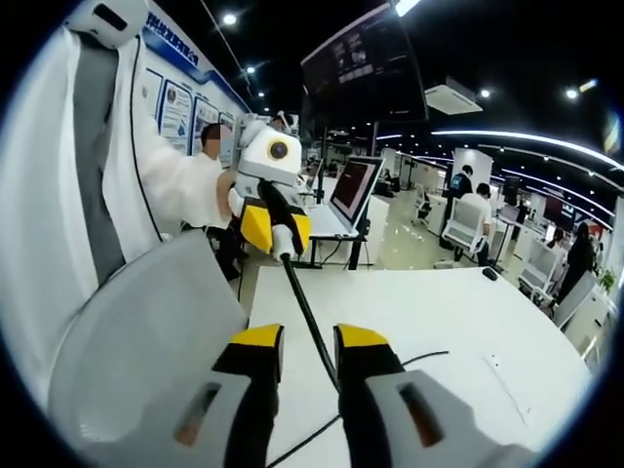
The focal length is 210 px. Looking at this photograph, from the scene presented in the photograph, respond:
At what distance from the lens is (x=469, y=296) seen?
57.1 cm

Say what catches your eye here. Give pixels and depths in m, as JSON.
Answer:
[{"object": "gland", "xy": [280, 241], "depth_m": 0.176}]

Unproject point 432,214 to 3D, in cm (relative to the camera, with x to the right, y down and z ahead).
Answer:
(249.6, -41.6, 376.4)

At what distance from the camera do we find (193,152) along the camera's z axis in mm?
2004

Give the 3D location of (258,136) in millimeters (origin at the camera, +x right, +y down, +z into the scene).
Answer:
(-67, -121, 227)

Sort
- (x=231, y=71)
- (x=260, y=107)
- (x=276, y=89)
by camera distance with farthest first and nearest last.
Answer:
(x=260, y=107) → (x=276, y=89) → (x=231, y=71)

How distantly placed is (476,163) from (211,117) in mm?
6509

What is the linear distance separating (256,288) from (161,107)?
72.19 inches

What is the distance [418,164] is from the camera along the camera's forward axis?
5.05 metres

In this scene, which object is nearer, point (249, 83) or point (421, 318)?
point (421, 318)

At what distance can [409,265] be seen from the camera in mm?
2437

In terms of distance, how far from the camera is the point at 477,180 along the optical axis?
14.351ft

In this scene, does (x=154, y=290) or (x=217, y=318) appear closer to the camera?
(x=154, y=290)

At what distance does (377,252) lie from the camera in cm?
230.3

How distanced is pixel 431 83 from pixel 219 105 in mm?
3103

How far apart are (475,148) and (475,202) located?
425.7 centimetres

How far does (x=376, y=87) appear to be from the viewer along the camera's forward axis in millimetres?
452

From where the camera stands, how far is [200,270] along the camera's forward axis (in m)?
0.32
